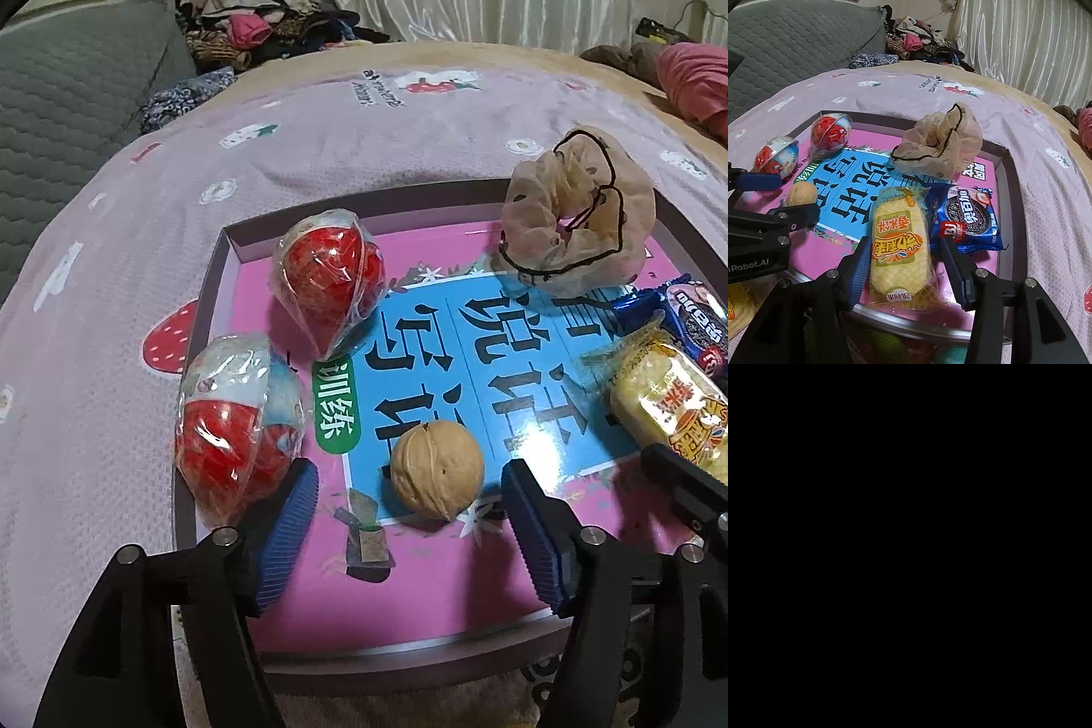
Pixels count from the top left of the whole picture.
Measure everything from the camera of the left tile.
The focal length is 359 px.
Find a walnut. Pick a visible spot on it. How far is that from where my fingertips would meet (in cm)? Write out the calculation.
Where the fingertips would meet: at (412, 465), depth ≈ 13.1 cm
Walnut: at (438, 469), depth ≈ 11.1 cm
Ahead = object depth - fingertip depth = 11.1 - 13.1 = -2.0 cm
Right of the fingertips ≈ 0.8 cm
Down from the fingertips ≈ -0.4 cm
Total distance = √(ahead² + right² + down²) = √((-2.0)² + 0.8² + (-0.4)²) = 2.2 cm
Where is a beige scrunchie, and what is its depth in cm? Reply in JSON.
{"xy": [578, 230], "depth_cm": 16.8}
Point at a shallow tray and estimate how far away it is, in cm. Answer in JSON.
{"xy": [219, 282], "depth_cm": 17.3}
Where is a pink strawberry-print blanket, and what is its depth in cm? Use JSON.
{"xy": [361, 126], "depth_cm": 30.1}
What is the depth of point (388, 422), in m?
0.150
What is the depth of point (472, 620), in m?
0.107
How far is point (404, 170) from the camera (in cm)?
23.7
